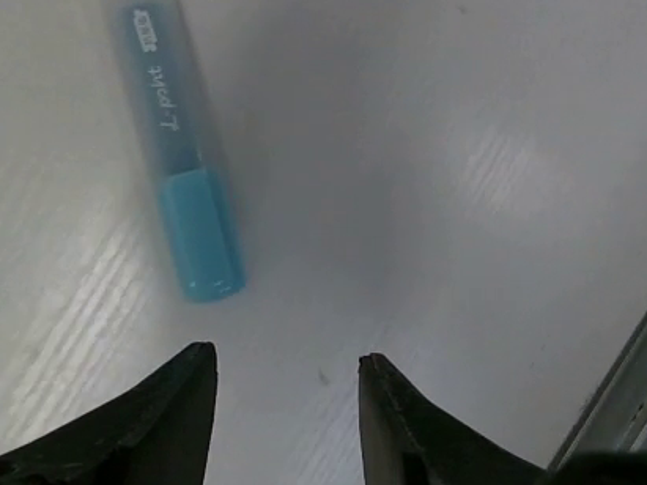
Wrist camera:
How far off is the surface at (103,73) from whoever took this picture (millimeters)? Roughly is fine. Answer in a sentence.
Along the camera's viewing axis, the surface at (103,73) is 210 mm out.
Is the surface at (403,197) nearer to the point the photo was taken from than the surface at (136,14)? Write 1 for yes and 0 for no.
0
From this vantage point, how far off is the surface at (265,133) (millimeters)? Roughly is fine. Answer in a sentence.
The surface at (265,133) appears at a camera distance of 223 mm.
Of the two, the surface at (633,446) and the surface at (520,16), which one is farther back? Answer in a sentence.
Of the pair the surface at (633,446) and the surface at (520,16), the one farther out is the surface at (633,446).
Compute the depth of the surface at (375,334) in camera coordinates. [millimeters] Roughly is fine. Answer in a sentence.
The estimated depth of the surface at (375,334) from the camera is 239 mm.
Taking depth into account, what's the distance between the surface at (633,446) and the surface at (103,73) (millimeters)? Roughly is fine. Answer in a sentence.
The surface at (633,446) and the surface at (103,73) are 270 mm apart.
